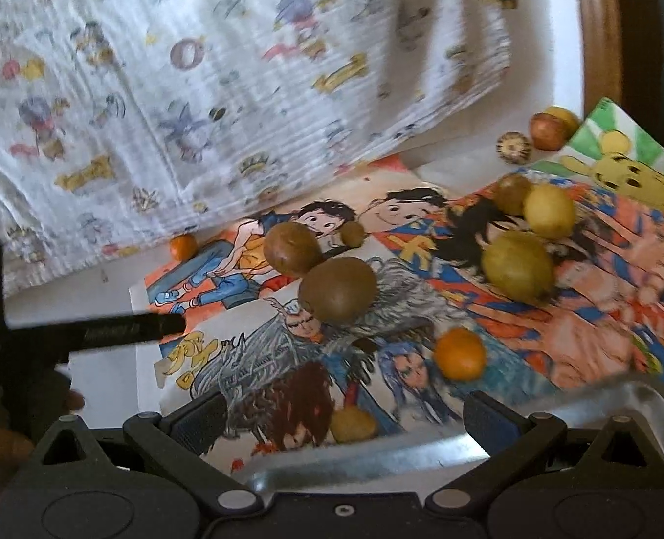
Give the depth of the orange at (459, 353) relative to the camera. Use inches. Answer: 8.9 inches.
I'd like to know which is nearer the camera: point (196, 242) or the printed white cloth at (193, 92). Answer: The printed white cloth at (193, 92).
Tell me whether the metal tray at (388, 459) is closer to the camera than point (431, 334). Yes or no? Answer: Yes.
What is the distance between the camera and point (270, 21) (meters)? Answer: 0.316 meters.
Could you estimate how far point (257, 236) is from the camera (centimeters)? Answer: 44.3 centimeters.
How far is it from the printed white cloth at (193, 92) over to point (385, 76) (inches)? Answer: 8.7 inches.
